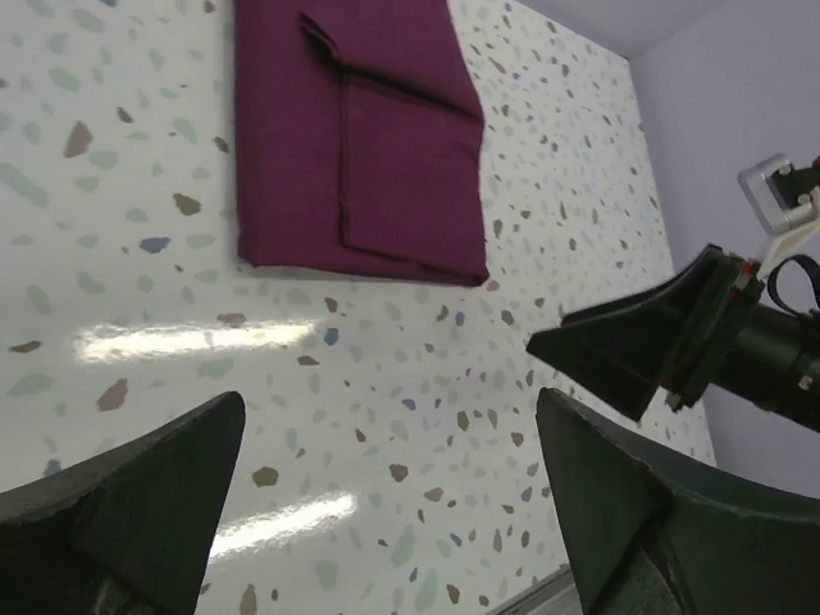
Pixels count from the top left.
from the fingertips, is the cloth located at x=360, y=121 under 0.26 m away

No.

